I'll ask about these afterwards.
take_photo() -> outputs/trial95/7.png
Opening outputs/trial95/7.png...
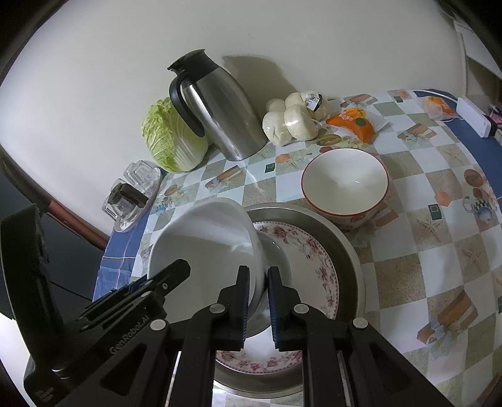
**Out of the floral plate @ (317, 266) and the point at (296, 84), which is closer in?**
floral plate @ (317, 266)

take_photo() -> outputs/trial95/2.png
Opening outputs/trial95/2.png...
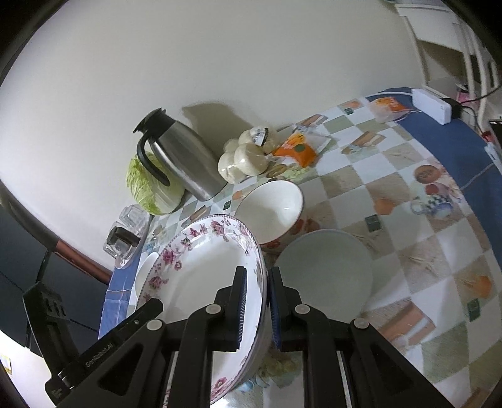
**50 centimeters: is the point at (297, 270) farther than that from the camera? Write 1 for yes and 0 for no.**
0

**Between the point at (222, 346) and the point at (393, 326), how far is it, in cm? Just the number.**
19.9

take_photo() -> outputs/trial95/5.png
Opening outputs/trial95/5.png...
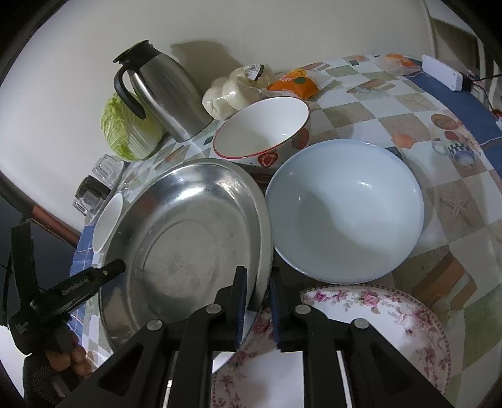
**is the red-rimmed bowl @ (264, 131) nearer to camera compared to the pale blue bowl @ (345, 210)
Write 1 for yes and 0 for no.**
0

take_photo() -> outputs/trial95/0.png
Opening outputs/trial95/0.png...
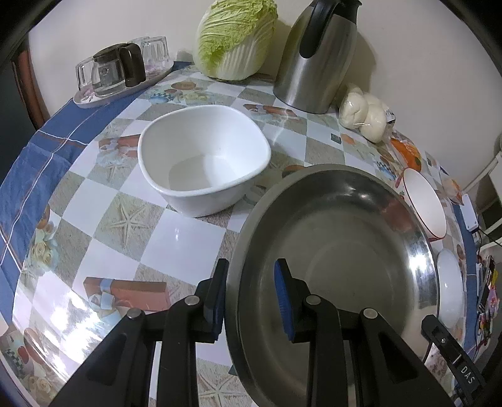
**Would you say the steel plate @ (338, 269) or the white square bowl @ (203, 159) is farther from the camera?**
white square bowl

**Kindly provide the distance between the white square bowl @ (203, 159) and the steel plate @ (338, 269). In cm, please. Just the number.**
18.4

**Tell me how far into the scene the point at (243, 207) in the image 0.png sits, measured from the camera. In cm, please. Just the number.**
19.8

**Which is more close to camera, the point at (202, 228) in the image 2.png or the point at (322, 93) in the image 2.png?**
point at (202, 228) in the image 2.png

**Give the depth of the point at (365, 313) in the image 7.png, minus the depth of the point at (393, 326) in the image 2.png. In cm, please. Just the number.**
3.0

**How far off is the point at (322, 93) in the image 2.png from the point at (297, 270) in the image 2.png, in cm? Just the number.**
46.3

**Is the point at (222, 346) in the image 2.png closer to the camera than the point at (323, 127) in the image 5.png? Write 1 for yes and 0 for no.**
1

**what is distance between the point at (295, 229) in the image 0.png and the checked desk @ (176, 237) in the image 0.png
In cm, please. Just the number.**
10.7

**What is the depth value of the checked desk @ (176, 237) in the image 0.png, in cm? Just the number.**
16.9

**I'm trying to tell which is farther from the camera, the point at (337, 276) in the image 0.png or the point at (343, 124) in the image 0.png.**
point at (343, 124) in the image 0.png

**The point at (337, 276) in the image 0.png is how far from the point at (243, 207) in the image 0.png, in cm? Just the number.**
11.3

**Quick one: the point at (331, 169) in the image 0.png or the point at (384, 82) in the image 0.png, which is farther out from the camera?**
point at (384, 82) in the image 0.png

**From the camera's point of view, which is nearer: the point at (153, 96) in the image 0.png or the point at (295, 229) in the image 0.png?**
point at (295, 229) in the image 0.png

